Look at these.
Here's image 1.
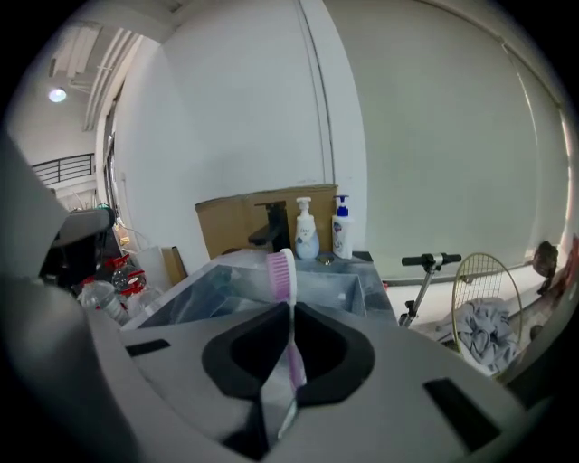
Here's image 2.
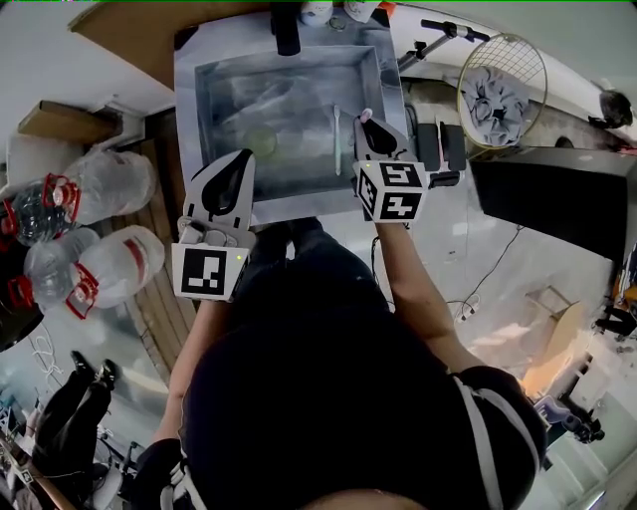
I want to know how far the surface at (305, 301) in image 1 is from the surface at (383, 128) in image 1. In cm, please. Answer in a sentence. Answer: The segment joining the surface at (305, 301) in image 1 and the surface at (383, 128) in image 1 has a length of 63.2 cm.
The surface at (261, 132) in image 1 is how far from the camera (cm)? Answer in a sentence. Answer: The camera sees the surface at (261, 132) in image 1 at a depth of 39.7 cm.
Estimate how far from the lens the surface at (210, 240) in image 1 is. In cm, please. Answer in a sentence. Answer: From where the picture was taken, the surface at (210, 240) in image 1 is about 58.9 cm away.
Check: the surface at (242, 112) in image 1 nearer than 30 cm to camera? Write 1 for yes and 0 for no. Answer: 0
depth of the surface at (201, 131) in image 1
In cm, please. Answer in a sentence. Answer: The distance from the camera to the surface at (201, 131) in image 1 is 44.4 cm.
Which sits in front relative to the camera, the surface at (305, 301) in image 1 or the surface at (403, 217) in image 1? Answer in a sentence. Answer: Weighing the surface at (305, 301) in image 1 against the surface at (403, 217) in image 1 for camera distance, the nearer is the surface at (305, 301) in image 1.
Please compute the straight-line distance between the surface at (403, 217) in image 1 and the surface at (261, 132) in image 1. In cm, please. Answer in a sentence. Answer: Taking depth into account, the surface at (403, 217) in image 1 and the surface at (261, 132) in image 1 are 61.2 cm apart.
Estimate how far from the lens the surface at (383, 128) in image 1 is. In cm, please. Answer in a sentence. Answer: The depth at the surface at (383, 128) in image 1 is 36.1 cm.
